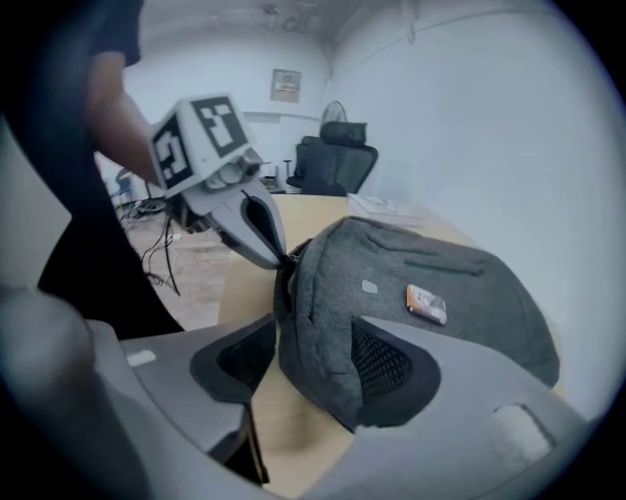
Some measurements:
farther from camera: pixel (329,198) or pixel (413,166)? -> It's pixel (413,166).
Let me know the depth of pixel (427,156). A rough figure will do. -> That's 27 in.
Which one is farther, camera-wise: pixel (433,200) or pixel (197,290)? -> Pixel (197,290), it's more distant.
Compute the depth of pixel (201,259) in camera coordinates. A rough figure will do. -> I'd say 45 in.
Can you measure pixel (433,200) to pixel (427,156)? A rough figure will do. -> ~11 in
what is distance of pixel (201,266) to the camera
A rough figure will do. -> About 43 in from the camera.
